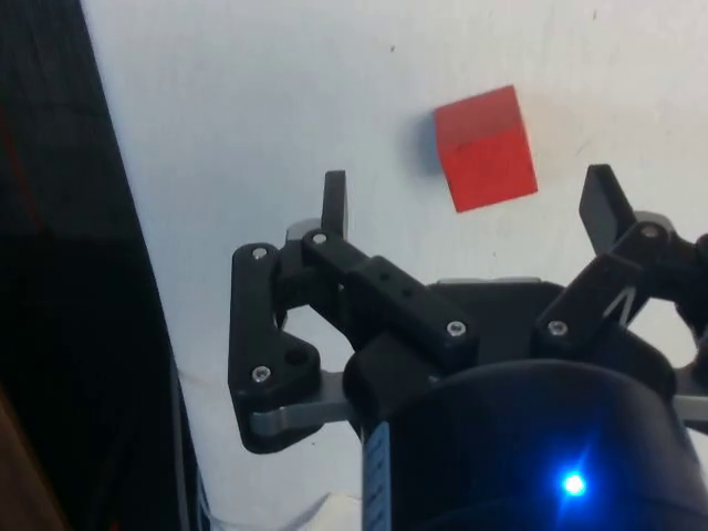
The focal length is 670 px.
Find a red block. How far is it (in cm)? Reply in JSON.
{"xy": [486, 148], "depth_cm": 38.0}
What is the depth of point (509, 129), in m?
0.37
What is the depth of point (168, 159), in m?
0.46
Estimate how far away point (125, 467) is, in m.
1.11
